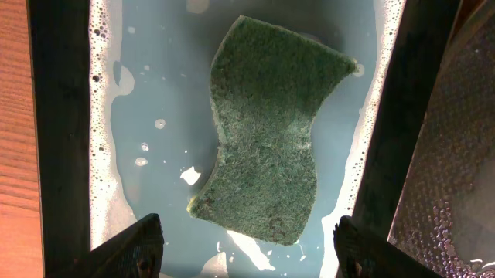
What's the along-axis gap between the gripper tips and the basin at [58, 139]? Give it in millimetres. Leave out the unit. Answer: 44
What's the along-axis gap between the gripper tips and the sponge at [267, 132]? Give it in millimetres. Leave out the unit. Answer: 53
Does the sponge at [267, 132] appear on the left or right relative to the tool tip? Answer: right
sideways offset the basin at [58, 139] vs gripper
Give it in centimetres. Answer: left: 9.7
